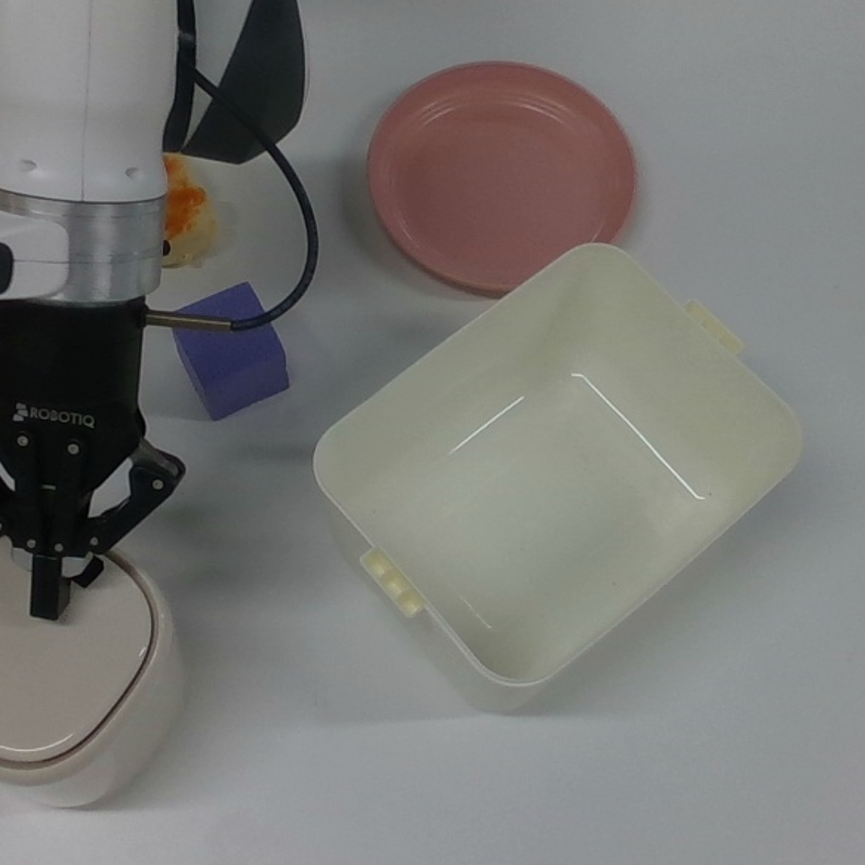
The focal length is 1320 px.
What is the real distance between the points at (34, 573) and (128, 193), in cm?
21.3
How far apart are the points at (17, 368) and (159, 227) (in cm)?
9.4
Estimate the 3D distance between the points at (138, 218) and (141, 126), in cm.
4.2
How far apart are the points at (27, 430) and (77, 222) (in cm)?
12.0
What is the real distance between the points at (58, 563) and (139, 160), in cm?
21.7
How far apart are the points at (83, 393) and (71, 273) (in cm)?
6.1
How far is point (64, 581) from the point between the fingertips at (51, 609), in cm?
2.4
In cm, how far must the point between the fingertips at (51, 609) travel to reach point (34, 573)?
2.9
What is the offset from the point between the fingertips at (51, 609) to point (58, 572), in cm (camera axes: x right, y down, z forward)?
0.9, -2.2, -2.0
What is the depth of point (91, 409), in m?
0.630
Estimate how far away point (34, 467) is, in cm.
65.5
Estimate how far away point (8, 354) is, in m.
0.620
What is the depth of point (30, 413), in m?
0.653
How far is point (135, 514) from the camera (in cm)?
66.4
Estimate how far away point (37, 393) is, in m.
0.620
